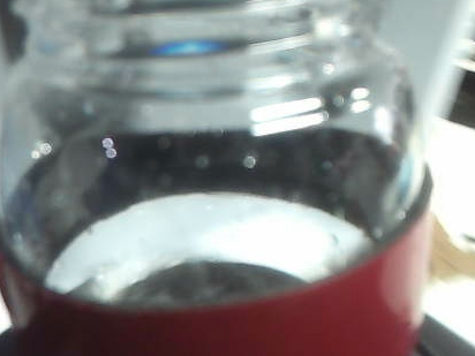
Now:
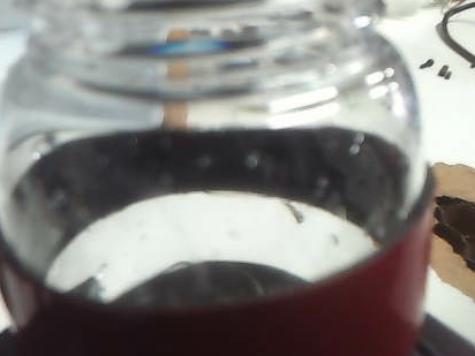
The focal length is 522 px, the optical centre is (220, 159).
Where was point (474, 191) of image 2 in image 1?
out of view
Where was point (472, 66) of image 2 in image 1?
out of view
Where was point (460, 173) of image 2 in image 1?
out of view
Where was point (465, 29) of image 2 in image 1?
out of view
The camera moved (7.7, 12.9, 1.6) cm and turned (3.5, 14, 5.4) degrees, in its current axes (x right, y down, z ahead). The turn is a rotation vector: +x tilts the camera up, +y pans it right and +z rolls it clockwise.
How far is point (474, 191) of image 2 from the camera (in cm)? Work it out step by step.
In image 1: out of view, so can't triangulate
Depth by eye ≈ 25.5 cm
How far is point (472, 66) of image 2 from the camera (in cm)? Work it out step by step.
In image 1: out of view, so can't triangulate
Depth by eye ≈ 37.9 cm
